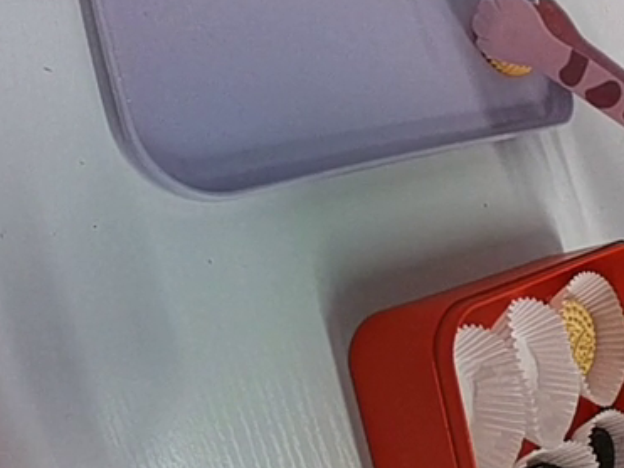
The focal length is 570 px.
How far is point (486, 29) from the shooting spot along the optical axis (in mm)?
313

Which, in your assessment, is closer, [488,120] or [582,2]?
[488,120]

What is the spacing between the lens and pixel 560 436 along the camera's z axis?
0.27 metres

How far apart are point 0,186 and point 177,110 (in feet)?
0.24

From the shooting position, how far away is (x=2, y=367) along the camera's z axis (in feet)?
0.55

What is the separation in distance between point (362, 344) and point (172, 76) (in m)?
0.13

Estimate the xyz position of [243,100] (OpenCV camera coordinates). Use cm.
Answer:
(-2.9, -5.6, 23.5)

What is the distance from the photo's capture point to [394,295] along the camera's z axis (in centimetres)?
25.9

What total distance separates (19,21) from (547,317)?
0.28 meters

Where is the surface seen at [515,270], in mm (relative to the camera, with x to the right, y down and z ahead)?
(111, 19, 298)

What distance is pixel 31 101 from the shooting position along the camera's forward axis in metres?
0.19

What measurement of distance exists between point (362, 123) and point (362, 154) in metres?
0.01

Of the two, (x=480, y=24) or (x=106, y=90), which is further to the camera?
(x=480, y=24)

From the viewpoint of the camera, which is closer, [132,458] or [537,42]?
[132,458]

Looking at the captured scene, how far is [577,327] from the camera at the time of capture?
30.7cm

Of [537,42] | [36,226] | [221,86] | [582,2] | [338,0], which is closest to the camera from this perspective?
[36,226]

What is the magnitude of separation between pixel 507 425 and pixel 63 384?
0.19 meters

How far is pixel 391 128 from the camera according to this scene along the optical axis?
27.6 centimetres

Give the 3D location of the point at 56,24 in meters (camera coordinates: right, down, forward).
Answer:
(-0.100, -0.082, 0.198)

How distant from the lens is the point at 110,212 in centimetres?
19.8

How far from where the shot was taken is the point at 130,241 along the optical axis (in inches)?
7.86

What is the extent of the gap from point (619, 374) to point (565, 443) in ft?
0.23

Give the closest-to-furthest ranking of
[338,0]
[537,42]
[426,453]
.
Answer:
[426,453] < [338,0] < [537,42]
